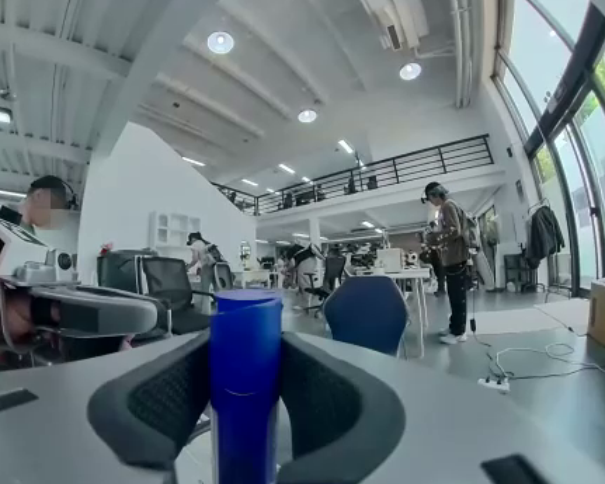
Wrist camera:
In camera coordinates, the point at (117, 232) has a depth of 7.8 feet.
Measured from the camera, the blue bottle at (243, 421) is 0.3 feet away.
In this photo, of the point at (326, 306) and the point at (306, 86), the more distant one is the point at (306, 86).
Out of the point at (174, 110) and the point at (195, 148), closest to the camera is the point at (174, 110).
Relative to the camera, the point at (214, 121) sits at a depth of 17.7 feet.
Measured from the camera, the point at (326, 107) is 19.2 feet away.
